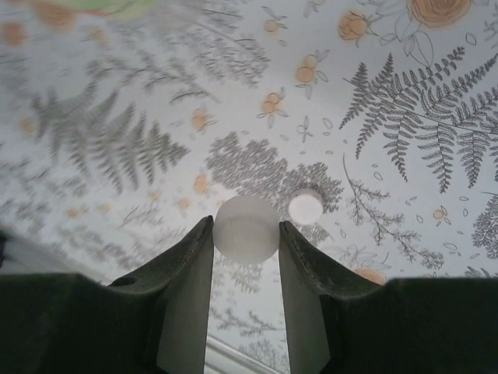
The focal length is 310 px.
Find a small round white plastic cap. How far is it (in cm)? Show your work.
Location: (246, 233)
Edge pixels: (246, 195), (246, 263)
Span in pixels = 263 − 195 = 68 px
True span ≈ 3.1 cm
Depth = focal length × true span / span in pixels = 310 × 3.1 / 68 = 14.1 cm
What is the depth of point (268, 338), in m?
0.33
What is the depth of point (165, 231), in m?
0.31
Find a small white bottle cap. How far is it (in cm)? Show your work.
Location: (305, 206)
Edge pixels: (305, 188), (305, 224)
Span in pixels = 224 − 188 = 36 px
True span ≈ 3.1 cm
Depth = focal length × true span / span in pixels = 310 × 3.1 / 36 = 26.7 cm
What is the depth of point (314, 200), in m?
0.25
